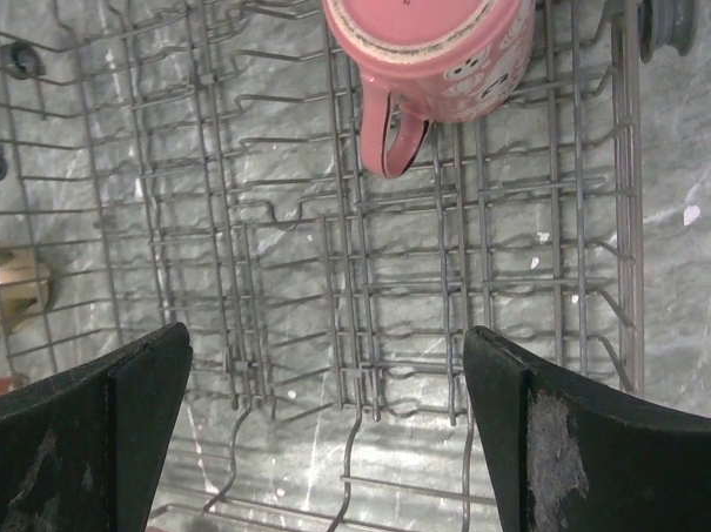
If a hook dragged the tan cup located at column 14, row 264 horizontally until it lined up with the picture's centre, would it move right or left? right
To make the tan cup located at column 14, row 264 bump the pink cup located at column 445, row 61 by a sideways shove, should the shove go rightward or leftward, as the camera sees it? rightward
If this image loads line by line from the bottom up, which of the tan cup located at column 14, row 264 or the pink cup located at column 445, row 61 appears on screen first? the tan cup
